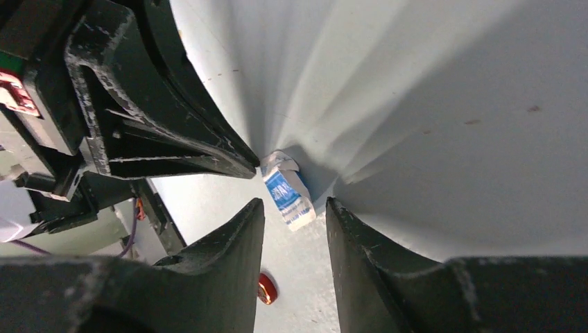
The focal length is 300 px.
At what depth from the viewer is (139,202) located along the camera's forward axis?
49.6 cm

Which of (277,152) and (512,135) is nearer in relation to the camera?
(512,135)

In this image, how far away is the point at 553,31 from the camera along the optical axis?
0.069 metres

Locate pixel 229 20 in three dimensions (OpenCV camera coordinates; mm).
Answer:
(-36, -79, 159)

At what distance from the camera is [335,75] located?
0.394 ft

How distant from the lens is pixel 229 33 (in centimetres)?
16.3

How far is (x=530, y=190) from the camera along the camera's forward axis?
0.275ft

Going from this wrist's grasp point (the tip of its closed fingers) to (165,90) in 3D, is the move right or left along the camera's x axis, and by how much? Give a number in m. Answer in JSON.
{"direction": "left", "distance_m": 0.050}

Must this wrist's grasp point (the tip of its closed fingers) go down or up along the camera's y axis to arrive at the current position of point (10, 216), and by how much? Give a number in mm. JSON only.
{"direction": "down", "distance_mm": 38}

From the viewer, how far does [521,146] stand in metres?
0.082

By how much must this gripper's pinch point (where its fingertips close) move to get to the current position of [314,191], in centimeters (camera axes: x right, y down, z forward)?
(1.0, -0.4, 0.8)

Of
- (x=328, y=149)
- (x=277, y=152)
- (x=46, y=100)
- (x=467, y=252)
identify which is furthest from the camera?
(x=277, y=152)

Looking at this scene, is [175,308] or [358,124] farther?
[358,124]

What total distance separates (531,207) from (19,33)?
142 millimetres

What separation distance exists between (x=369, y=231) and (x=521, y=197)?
0.148 ft

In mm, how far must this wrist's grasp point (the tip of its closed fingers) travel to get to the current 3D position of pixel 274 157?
29

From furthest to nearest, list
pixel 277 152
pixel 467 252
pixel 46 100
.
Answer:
pixel 277 152 > pixel 467 252 > pixel 46 100

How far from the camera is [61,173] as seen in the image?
133 millimetres

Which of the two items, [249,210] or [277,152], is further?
[277,152]

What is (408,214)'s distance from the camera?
0.118m

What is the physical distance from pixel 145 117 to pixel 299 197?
79 millimetres

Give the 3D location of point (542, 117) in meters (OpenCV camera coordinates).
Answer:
(0.063, -0.013, 0.076)

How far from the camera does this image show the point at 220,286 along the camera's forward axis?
0.198ft

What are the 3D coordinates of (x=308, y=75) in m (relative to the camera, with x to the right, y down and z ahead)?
(0.005, -0.040, 0.131)

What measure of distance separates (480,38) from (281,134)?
0.329 feet

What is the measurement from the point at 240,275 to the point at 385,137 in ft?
0.234

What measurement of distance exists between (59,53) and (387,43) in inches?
3.78
